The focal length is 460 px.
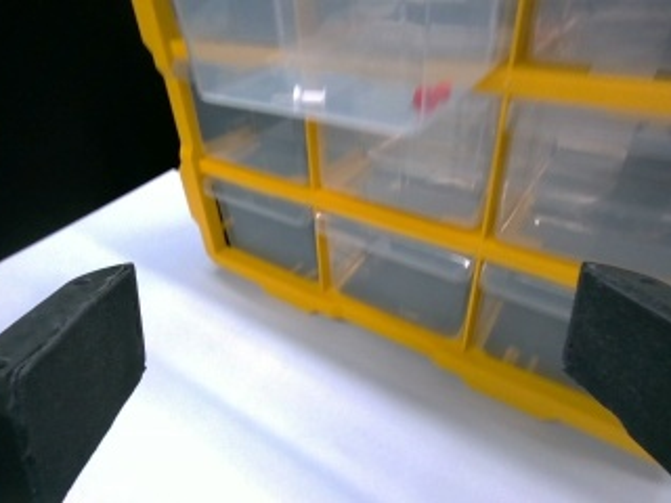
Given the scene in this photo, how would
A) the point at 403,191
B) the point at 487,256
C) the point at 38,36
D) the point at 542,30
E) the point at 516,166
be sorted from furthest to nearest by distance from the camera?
the point at 38,36 → the point at 403,191 → the point at 487,256 → the point at 516,166 → the point at 542,30

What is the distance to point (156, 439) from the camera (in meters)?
0.31

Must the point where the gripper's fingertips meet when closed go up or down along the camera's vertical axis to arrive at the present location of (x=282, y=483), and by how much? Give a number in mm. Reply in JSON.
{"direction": "down", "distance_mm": 136}

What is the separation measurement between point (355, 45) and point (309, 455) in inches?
9.65

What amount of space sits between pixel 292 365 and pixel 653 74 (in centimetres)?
27.9

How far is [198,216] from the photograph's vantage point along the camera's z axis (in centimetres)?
41.8

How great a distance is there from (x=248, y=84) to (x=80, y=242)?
0.42m

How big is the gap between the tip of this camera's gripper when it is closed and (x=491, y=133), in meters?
0.16

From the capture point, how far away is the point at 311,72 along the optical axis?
0.17 metres

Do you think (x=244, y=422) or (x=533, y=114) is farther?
(x=244, y=422)

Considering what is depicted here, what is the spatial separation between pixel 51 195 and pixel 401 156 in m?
1.35

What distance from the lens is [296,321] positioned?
15.27 inches

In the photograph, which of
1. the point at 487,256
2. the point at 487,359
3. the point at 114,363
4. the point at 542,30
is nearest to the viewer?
the point at 114,363

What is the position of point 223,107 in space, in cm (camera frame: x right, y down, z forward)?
(-8.6, -11.0, 34.4)

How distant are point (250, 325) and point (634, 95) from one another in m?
0.30

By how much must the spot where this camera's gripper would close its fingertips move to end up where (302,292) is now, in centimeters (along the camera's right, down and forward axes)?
(-3.1, 2.8, 27.1)

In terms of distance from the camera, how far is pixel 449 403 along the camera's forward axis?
317mm

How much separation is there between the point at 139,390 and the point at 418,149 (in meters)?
0.27

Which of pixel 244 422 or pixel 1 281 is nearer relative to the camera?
pixel 244 422

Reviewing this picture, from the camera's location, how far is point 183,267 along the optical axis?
460 millimetres

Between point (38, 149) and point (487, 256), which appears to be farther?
point (38, 149)

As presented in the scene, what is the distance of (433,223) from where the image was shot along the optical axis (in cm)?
28.1

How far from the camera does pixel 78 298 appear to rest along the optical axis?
0.07 metres

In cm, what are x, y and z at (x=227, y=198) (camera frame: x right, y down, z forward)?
(-9.1, -4.5, 37.8)

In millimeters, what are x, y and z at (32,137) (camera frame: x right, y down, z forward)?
(-829, -313, 1197)

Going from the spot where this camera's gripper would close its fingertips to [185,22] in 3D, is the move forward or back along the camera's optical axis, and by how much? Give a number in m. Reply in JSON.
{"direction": "forward", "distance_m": 0.075}

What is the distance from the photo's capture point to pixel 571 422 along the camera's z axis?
28.5 cm
